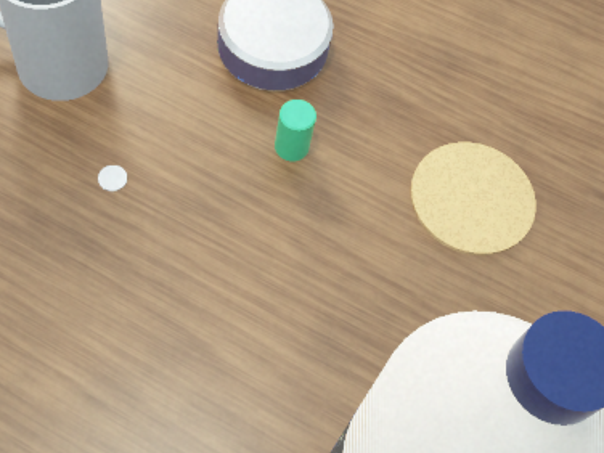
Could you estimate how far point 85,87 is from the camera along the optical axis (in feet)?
2.125

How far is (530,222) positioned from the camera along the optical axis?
0.645 meters

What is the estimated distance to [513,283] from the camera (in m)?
0.627

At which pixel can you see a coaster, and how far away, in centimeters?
[473, 198], 64.8 centimeters

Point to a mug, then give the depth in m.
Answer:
(47, 34), 0.580 m

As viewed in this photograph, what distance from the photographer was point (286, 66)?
2.118 ft

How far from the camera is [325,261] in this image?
0.619 meters

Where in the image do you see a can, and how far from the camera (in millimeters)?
[273,34], 654 millimeters

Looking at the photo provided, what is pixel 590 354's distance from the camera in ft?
0.896

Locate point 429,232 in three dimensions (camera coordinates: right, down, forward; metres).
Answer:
(0.088, 0.004, 0.635)

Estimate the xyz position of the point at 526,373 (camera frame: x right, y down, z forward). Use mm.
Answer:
(64, 42, 269)

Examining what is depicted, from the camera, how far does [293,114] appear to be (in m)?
0.614

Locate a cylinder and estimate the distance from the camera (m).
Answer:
(294, 129), 0.610 m

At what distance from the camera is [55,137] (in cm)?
63.7
